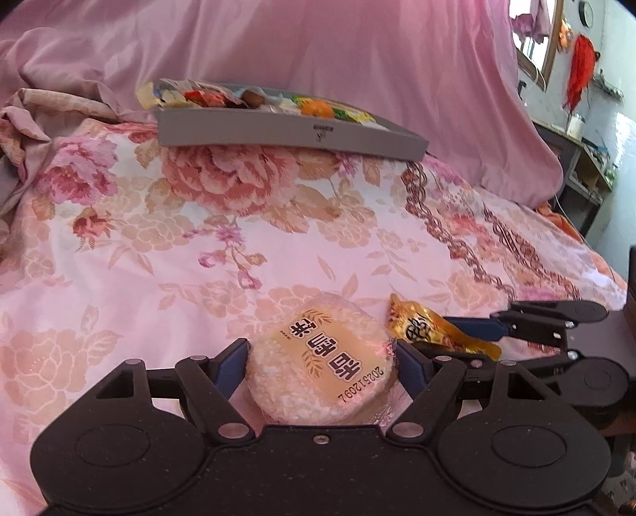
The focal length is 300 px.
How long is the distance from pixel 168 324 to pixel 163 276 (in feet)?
0.162

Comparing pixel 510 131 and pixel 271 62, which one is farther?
pixel 510 131

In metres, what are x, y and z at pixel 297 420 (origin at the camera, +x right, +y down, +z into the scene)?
(-0.009, 0.057, 0.104)

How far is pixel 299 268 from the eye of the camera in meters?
0.243

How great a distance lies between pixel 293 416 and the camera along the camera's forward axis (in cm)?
10.6

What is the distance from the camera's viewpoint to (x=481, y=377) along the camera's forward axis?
0.082m

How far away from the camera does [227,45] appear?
0.363 metres

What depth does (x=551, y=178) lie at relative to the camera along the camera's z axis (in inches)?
22.39

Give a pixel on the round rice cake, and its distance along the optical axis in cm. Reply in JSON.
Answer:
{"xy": [320, 367], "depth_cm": 11.9}

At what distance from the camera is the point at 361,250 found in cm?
28.4

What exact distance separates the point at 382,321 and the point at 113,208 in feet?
0.851

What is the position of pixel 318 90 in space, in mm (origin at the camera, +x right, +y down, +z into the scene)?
(-3, -368, 516)

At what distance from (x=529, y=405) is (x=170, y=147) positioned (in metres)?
0.319

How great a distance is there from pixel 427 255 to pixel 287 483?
11.84 inches

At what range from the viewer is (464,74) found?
0.522 metres

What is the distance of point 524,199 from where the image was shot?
59.9 cm

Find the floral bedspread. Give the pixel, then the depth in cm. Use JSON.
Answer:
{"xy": [179, 258], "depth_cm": 21.1}

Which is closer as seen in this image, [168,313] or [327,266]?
[168,313]

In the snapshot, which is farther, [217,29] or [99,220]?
[217,29]
